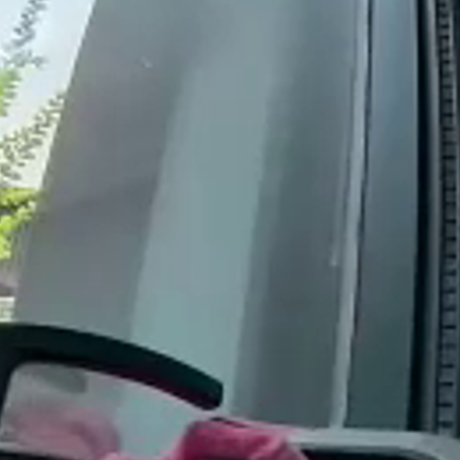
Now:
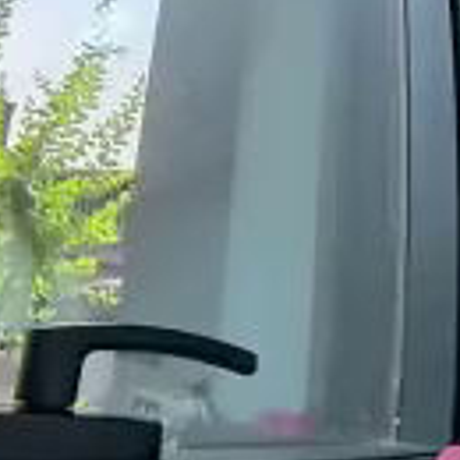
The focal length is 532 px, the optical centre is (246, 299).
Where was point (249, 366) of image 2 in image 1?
[213, 396]
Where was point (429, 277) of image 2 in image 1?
[382, 315]
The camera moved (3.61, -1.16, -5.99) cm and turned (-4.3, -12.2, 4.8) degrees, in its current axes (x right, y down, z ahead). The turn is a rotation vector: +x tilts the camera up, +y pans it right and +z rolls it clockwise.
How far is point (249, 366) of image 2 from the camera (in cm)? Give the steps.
Match in image 1: (213, 396)
Lens distortion: small
Without the rotation = (213, 396) rotated by (4.3, 12.2, -4.8) degrees = (333, 354)
Shift in x = 333 - 249 = 84 px
Pixels from centre = 333 - 246 = 87 px
Depth = (focal length * move right - pixels from centre * move ahead) / shift = (532 * 3.61 - 87 * (-5.99)) / 84 = (1920.52 - (-521.13)) / 84 = 2441.65 / 84 = 29.1 cm
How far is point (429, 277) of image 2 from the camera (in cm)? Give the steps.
Match in image 1: (382, 315)
Lens distortion: too large to triangulate
Depth: about 44.9 cm
